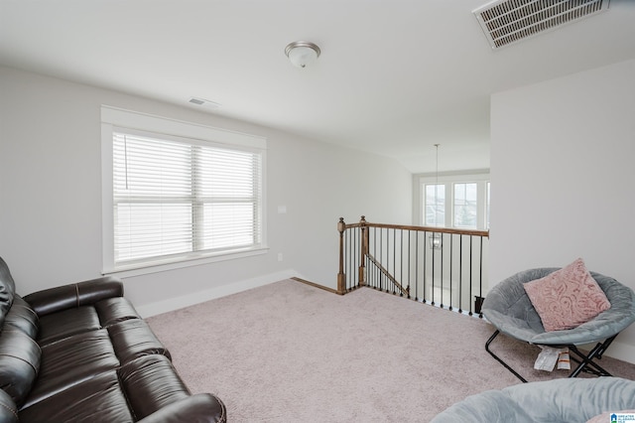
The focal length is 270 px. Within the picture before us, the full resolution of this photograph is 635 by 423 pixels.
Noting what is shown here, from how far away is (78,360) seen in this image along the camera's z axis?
4.82 feet

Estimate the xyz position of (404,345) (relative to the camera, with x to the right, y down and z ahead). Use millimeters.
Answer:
(759, 1167, 2383)

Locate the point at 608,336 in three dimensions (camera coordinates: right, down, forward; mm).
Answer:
(1745, 746, 1633)

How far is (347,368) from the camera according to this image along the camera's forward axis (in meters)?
2.06

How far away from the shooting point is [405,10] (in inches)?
60.7

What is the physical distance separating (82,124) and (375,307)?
354cm

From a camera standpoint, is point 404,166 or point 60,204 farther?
point 404,166

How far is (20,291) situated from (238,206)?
220 centimetres

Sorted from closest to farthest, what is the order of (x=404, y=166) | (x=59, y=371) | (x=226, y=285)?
1. (x=59, y=371)
2. (x=226, y=285)
3. (x=404, y=166)

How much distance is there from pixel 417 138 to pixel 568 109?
2.39 metres

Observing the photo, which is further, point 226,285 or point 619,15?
point 226,285

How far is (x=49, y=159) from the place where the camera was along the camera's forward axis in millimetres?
2398

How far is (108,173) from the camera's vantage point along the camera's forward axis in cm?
271

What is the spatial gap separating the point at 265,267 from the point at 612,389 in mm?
3546

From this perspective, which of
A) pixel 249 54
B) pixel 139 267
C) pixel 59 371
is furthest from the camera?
pixel 139 267

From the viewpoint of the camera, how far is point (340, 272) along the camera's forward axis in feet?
12.4

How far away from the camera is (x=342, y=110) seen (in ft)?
10.7

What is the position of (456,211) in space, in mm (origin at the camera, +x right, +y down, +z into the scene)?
(3783, -13, 7395)

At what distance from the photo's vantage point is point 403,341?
2.45 m

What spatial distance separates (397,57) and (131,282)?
3307mm

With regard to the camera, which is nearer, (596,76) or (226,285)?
(596,76)

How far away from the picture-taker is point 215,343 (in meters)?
2.45

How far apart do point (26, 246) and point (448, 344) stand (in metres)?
3.73
